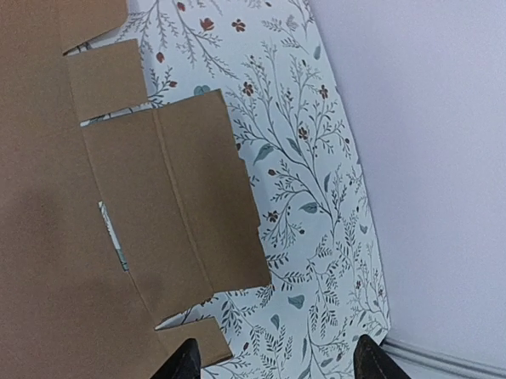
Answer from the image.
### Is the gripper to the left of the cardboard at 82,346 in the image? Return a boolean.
false

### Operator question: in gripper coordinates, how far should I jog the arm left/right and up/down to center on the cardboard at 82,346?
159 mm left, then 98 mm down

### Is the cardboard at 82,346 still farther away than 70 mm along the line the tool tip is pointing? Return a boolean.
false

